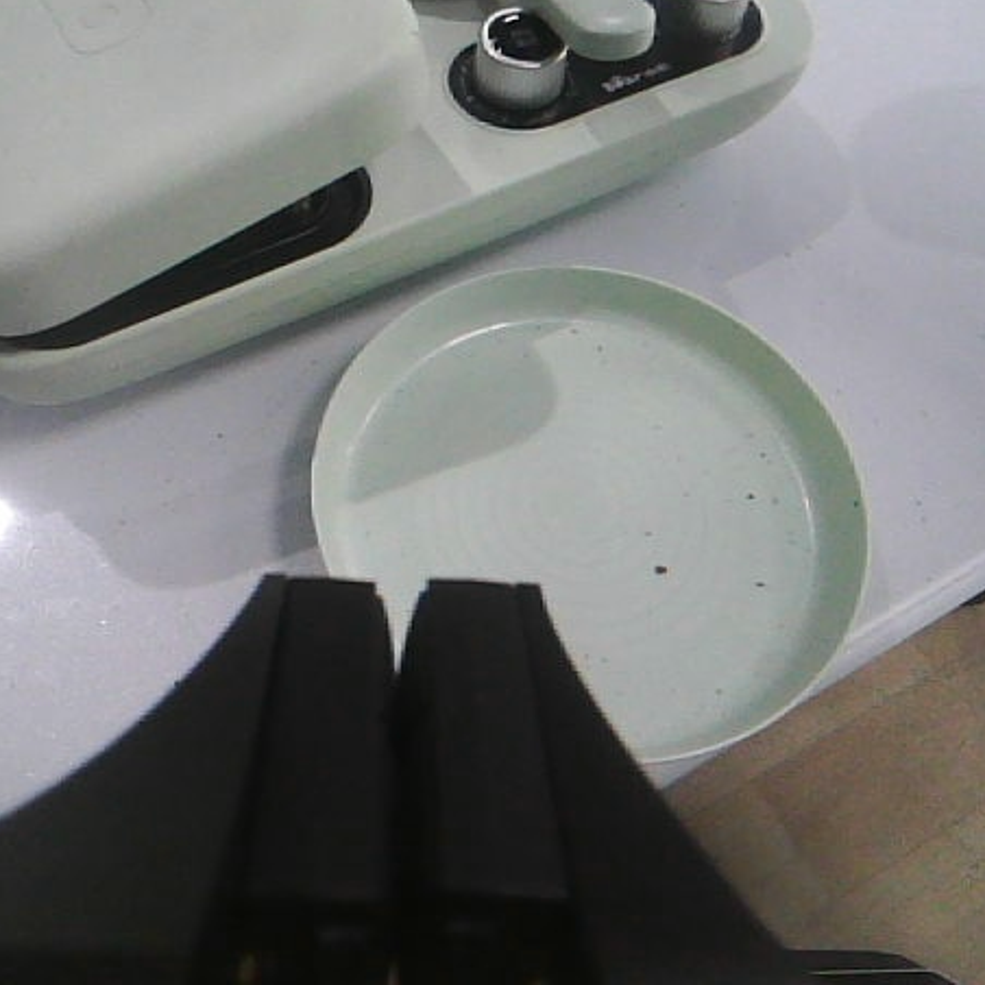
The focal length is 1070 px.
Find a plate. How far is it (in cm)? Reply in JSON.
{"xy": [587, 434], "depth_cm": 38.5}
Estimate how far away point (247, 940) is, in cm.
7.2
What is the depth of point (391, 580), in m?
0.353
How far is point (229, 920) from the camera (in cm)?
7.0
